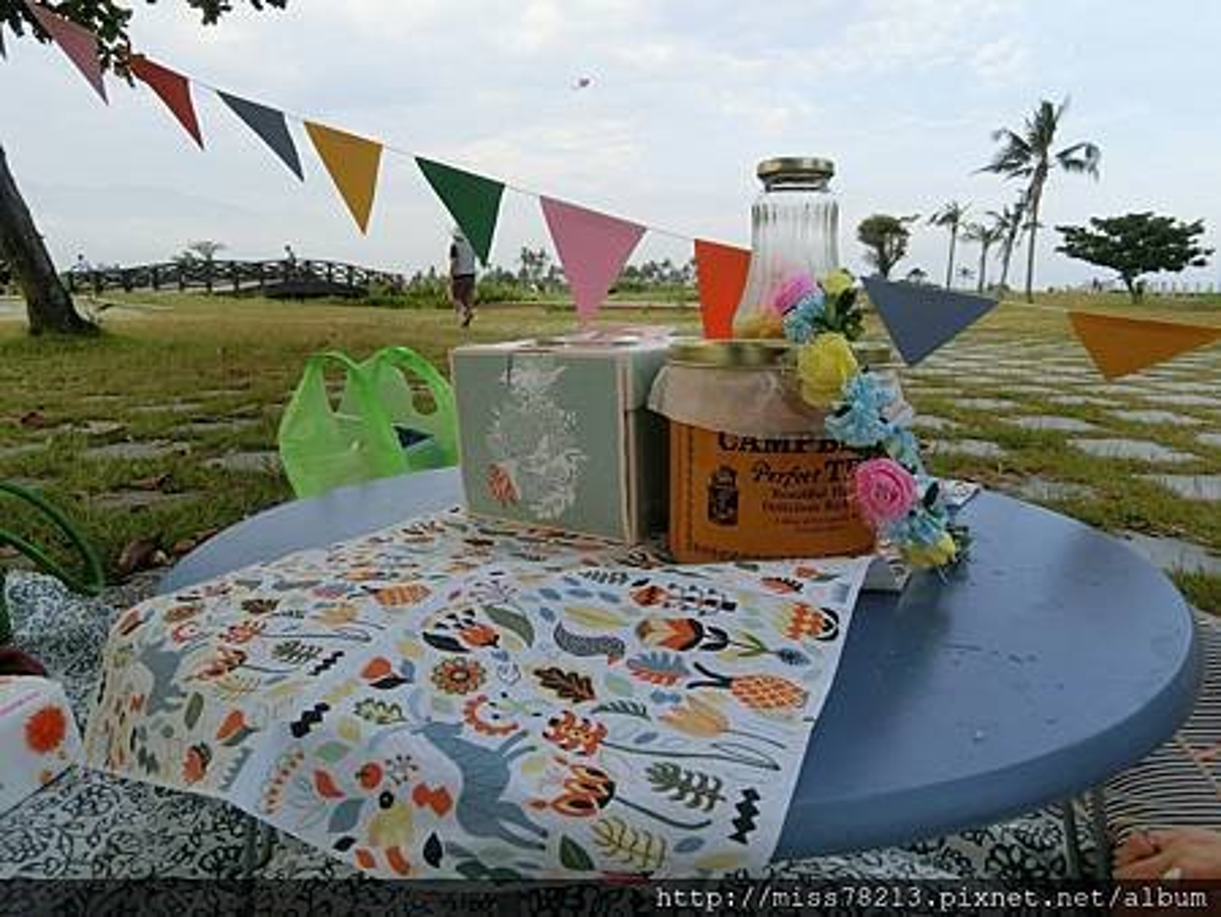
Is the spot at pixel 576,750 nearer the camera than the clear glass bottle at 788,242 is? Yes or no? yes
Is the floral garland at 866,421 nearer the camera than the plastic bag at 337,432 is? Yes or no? yes
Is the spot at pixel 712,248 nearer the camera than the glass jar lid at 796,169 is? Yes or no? no
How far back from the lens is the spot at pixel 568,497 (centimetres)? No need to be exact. The camera sees the spot at pixel 568,497 at a depth of 69 centimetres.
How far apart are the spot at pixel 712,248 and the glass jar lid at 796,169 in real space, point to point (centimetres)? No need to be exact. The direct distance between the spot at pixel 712,248 and the glass jar lid at 796,169 works out to 35 centimetres.
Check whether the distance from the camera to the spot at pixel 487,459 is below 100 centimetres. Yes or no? yes
